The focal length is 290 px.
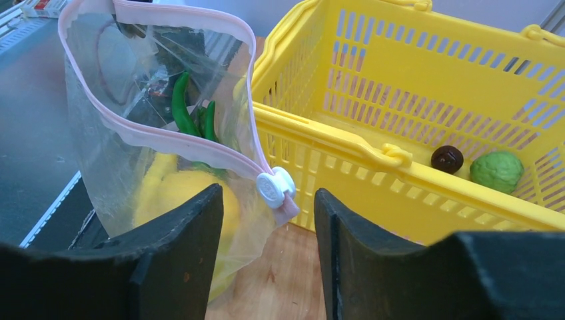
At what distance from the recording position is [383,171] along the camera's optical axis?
23.0 cm

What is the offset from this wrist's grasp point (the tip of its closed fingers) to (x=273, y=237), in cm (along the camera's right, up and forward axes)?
(-0.3, -9.9, 27.7)

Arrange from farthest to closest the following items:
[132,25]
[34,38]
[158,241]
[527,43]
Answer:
[34,38] → [527,43] → [132,25] → [158,241]

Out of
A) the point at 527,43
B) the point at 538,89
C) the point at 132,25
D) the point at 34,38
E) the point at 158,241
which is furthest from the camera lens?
the point at 34,38

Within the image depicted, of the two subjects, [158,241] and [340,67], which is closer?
[158,241]

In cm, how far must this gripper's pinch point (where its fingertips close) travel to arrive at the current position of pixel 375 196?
16.8

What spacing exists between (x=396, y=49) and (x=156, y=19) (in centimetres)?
38.3

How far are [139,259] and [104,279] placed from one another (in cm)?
1.3

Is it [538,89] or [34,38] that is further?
[34,38]

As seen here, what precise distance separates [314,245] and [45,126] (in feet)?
1.701

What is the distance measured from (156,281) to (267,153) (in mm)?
229

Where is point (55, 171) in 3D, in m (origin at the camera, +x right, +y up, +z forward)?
(-0.364, -0.020, 0.459)

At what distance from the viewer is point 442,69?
0.445 m

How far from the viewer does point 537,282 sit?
3.0 cm

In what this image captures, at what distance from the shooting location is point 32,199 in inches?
16.77

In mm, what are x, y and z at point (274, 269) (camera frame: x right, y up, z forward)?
(-8, -155, 397)

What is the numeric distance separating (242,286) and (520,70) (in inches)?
19.54

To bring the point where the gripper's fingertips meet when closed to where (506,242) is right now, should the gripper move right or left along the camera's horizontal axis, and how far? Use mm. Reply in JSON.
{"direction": "right", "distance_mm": 33}

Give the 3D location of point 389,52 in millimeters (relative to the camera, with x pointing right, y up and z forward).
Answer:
(176, 170, 457)

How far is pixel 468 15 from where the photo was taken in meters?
0.677

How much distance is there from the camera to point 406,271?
46mm

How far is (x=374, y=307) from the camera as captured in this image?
6.3cm

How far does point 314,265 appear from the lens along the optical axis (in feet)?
1.330

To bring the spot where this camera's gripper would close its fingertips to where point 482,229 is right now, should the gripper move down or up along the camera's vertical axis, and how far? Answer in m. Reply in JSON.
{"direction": "down", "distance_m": 0.046}

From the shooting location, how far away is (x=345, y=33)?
1.514ft

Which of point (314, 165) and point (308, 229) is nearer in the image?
point (314, 165)

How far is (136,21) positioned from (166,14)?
39mm
